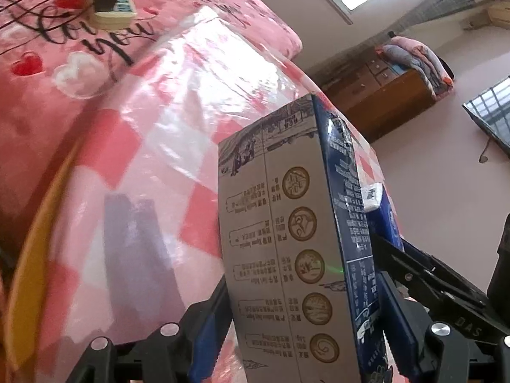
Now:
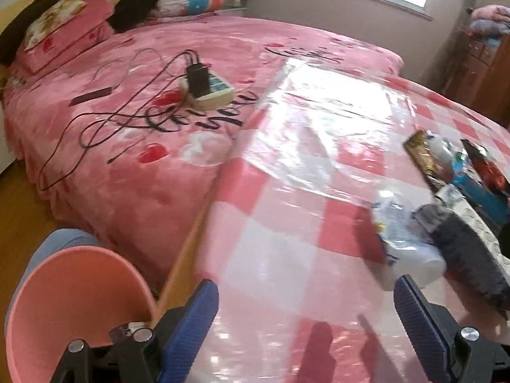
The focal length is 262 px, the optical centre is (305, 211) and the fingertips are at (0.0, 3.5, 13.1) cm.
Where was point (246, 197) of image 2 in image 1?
[113, 165]
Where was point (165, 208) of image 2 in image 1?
[20, 140]
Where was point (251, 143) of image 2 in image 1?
[133, 94]
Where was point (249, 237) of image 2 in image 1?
[109, 218]
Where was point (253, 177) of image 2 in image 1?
[126, 139]
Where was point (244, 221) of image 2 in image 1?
[107, 197]
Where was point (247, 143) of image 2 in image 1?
[129, 93]
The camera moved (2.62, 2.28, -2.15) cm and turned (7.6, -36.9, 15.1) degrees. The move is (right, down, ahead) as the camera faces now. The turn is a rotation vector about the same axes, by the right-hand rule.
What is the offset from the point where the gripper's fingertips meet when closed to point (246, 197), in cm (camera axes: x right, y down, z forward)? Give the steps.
Match in image 1: (113, 165)
Lens distortion: too large to triangulate
Depth ≈ 19.9 cm
Right of the camera = (x − centre x) × depth ÷ focal length = (246 − 305) × 19.9 ÷ 262 = -4.5 cm
Down from the camera = (y − centre y) × depth ÷ focal length = (197 − 211) × 19.9 ÷ 262 = -1.1 cm
Offset = (right, down, depth) − fingertips = (-4.5, -1.1, 19.9) − (0.0, 3.5, 13.1) = (-4.5, -4.6, 6.8) cm
Between the fingers? no
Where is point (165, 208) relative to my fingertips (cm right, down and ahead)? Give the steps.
Match in image 1: (20, 140)
Lens distortion: too large to triangulate
Depth ≈ 31.4 cm
Right of the camera ≈ -18.8 cm
Down from the camera ≈ -0.4 cm
Offset = (right, down, depth) − fingertips = (-18.8, -0.4, 31.4) − (0.0, 3.5, 13.1) = (-18.8, -3.9, 18.3) cm
Between the fingers? no
